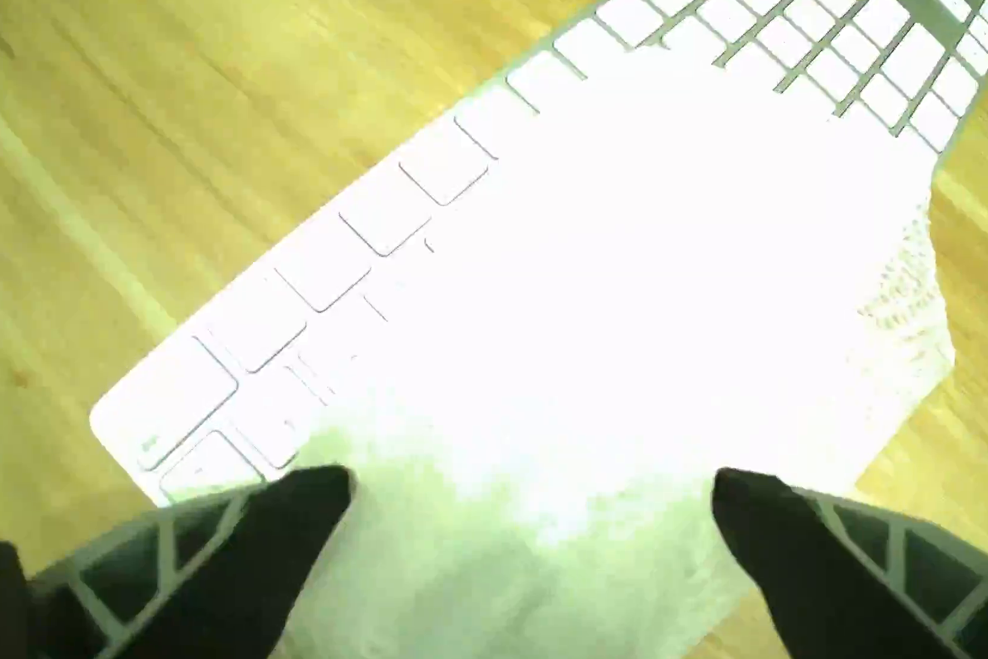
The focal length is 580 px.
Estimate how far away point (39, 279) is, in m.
0.124
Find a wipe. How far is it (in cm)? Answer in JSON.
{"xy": [685, 285], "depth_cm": 14.5}
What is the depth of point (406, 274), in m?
0.132
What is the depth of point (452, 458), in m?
0.123
